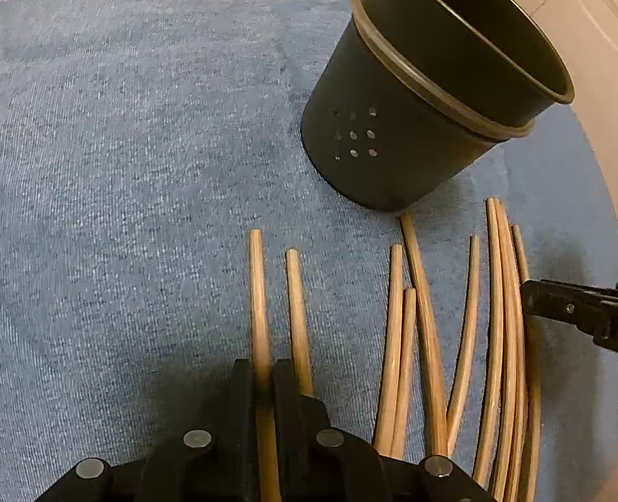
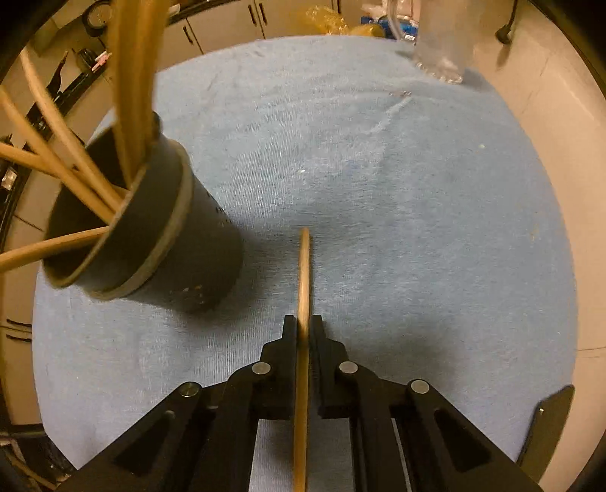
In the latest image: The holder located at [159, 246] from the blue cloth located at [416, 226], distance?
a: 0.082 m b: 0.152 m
b: 0.152 m
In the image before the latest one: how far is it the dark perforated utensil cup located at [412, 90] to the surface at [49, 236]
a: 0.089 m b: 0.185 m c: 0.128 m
c: 0.128 m
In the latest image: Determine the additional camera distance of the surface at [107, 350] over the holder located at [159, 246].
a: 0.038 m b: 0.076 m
b: 0.076 m
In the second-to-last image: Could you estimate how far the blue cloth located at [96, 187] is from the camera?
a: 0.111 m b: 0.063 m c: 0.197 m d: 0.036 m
a: 0.111 m
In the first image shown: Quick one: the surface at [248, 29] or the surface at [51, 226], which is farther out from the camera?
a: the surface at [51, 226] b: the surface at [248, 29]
b: the surface at [248, 29]
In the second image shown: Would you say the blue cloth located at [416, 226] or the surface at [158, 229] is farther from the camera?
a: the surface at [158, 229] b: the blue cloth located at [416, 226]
b: the blue cloth located at [416, 226]
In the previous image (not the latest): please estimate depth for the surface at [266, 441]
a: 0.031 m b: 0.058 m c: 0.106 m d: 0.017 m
c: 0.106 m
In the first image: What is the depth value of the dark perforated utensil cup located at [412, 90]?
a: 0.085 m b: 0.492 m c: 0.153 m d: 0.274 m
a: 0.085 m
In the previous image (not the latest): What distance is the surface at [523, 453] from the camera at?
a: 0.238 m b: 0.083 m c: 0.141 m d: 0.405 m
c: 0.141 m
